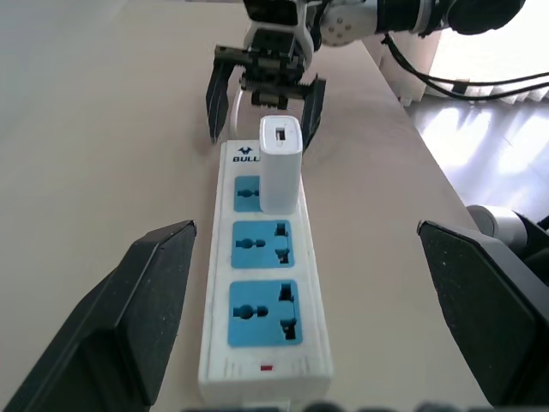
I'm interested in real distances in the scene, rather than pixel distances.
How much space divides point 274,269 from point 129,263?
0.337ft

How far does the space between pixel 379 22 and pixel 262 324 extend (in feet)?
0.993

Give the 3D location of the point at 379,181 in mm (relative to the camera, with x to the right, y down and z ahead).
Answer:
(86, -21, 277)

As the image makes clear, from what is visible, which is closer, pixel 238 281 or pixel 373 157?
pixel 238 281

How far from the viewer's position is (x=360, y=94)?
1.247 feet

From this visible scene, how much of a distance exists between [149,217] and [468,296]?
0.716 ft

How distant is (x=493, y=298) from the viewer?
0.226 feet

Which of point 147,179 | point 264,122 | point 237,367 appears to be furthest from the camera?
point 147,179

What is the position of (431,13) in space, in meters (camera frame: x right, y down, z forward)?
(0.146, -0.181, 0.311)

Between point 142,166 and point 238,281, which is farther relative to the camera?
point 142,166

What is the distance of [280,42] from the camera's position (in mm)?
267

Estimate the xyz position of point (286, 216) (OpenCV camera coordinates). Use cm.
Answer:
(0.7, 0.5, 19.3)

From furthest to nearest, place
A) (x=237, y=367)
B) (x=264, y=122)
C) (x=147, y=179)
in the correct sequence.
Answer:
(x=147, y=179) > (x=264, y=122) > (x=237, y=367)

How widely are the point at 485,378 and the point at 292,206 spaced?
0.130 m

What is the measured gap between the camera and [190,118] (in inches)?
13.32

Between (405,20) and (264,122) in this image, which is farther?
(405,20)

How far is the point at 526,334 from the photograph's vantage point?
61mm

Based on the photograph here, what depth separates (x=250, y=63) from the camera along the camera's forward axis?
27.1cm

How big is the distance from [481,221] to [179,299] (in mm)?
396

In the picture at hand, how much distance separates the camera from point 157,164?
0.951ft

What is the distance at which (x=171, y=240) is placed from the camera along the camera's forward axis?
0.273 feet

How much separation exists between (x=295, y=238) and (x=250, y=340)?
0.060 metres

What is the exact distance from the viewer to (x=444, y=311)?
0.089 meters
